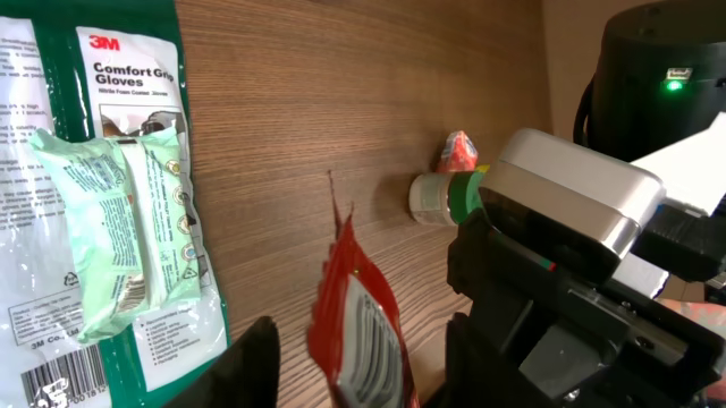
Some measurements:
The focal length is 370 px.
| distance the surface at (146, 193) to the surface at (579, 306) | 23.1 cm |
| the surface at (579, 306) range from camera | 13.5 cm |
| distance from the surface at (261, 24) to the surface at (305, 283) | 24.2 cm |
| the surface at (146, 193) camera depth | 22.0 cm |
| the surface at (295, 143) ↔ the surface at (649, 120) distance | 27.3 cm |
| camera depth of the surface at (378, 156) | 43.3 cm |
